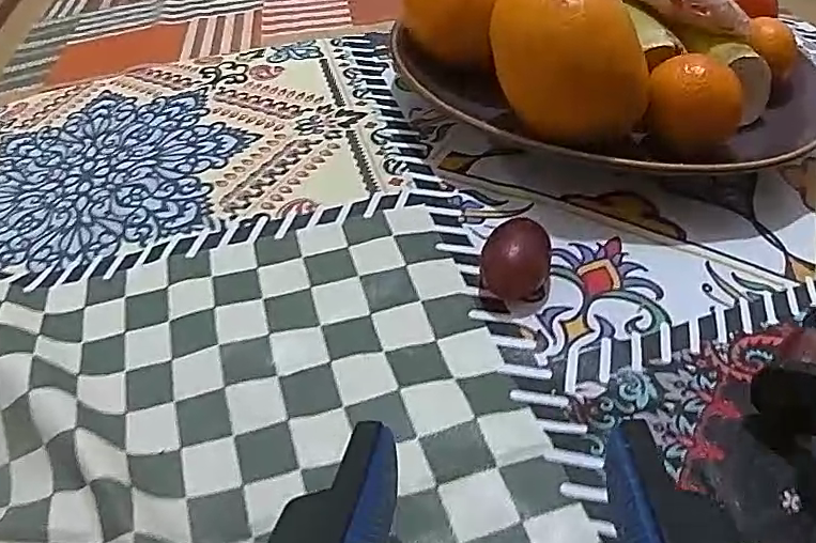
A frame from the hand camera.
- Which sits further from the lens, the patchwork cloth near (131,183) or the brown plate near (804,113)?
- the brown plate
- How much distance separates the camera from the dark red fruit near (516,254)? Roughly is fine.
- approx. 186 millimetres
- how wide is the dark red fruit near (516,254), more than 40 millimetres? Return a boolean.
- false
